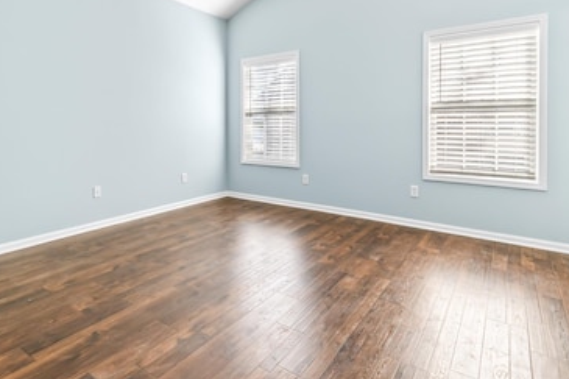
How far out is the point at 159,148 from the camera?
446 centimetres

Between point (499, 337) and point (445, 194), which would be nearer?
point (499, 337)

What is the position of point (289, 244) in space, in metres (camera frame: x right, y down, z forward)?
(0.02, 0.48, 3.45)

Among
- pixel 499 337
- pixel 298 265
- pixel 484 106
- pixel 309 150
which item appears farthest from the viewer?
pixel 309 150

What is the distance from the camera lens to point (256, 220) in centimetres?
424

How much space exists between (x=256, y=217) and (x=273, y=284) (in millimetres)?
1809

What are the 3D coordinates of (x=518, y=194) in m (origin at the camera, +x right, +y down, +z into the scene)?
(2.17, 0.01, 3.51)

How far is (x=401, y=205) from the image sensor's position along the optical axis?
162 inches

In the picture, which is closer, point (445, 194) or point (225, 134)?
point (445, 194)

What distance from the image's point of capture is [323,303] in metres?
2.37

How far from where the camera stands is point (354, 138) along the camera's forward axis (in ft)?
14.1

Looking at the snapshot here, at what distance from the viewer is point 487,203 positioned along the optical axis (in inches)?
144

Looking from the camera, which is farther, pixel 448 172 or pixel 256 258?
pixel 448 172

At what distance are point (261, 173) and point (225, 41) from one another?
214 cm

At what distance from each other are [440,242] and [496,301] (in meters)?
1.13

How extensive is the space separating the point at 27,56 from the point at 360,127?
3.56 m

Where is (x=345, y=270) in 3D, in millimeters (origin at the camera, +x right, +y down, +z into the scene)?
(451, 598, 2886)

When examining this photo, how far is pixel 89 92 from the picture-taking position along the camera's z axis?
11.8 feet

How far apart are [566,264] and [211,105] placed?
4.35 m

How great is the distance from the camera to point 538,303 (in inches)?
97.1

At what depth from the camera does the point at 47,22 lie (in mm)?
3126

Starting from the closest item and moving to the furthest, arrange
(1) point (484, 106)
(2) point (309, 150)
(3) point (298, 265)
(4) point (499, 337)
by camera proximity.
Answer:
1. (4) point (499, 337)
2. (3) point (298, 265)
3. (1) point (484, 106)
4. (2) point (309, 150)

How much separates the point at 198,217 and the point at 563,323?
3.39 m
